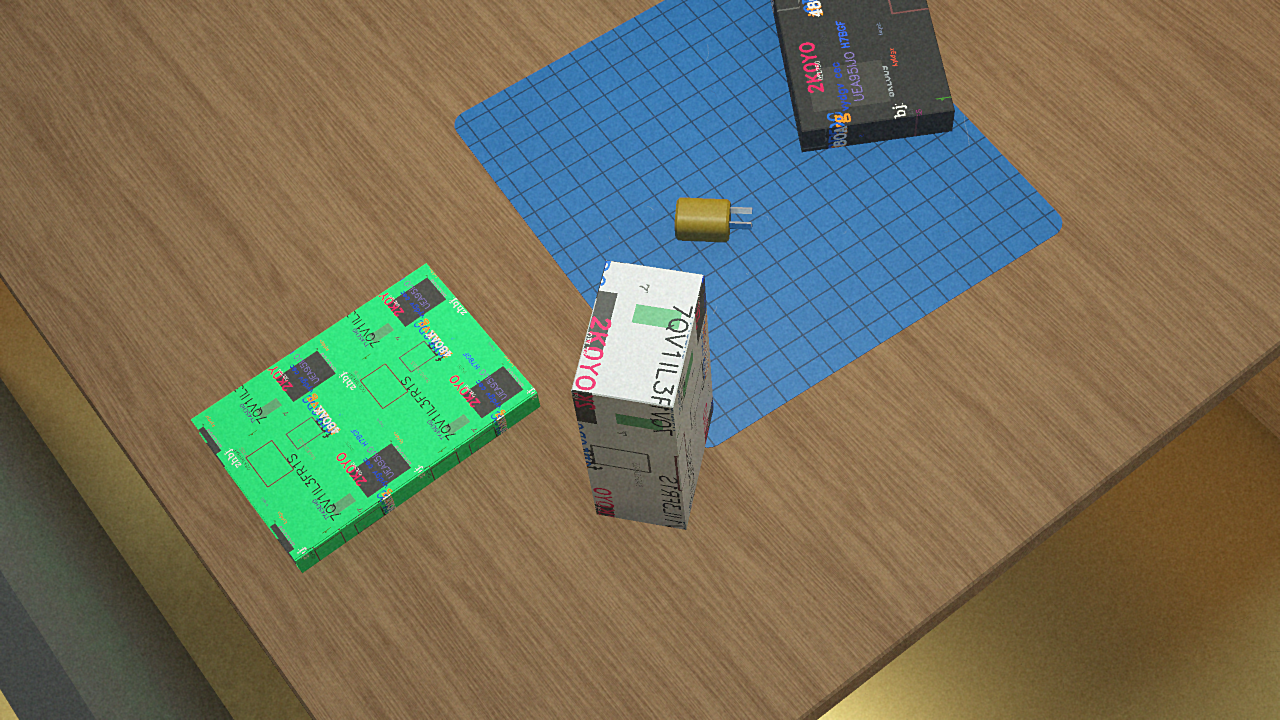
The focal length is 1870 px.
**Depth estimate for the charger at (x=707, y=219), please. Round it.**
The charger at (x=707, y=219) sits about 136 cm away.

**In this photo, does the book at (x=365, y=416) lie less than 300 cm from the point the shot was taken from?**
Yep

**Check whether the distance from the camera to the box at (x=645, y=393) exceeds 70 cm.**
Yep

